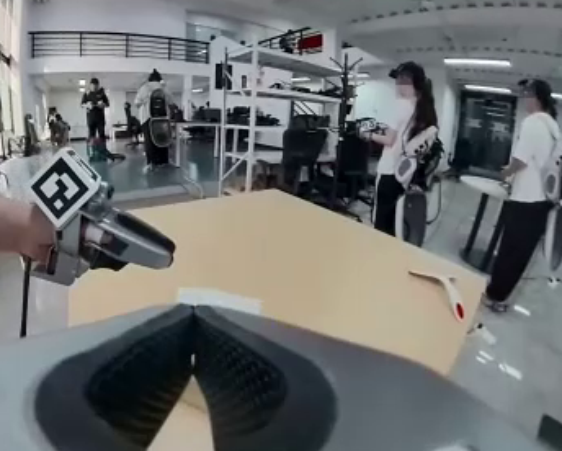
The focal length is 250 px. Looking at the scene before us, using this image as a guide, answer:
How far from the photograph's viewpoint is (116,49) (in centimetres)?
386.3

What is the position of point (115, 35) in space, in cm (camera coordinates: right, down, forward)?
(-348.3, -433.3, 365.0)

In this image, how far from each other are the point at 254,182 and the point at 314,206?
1.749 m

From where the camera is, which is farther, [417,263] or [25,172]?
[25,172]

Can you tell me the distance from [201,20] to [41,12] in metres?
4.015

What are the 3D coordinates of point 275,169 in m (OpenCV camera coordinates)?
(-0.048, -0.610, 2.693)

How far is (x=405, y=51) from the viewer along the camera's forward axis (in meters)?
4.664

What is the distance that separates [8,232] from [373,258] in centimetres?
85.1

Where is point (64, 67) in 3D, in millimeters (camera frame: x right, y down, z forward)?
(-4622, -3500, 3319)

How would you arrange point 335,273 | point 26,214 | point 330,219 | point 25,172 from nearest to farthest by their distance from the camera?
point 26,214
point 335,273
point 330,219
point 25,172

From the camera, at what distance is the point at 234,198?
1171 mm

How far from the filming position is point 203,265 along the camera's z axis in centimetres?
63.2

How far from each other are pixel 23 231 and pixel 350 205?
3.737 meters

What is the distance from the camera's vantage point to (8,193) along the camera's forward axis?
1664 mm

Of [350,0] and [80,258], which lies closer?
[80,258]

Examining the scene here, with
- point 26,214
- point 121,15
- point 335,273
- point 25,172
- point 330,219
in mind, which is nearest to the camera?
point 26,214

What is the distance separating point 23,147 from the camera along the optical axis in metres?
3.127

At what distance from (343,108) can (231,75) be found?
1444 millimetres

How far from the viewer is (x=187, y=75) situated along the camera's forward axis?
5026mm

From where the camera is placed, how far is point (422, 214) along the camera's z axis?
173.8 cm

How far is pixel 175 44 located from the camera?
4.545m

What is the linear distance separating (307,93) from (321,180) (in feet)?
3.510

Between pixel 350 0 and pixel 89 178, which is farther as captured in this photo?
pixel 350 0
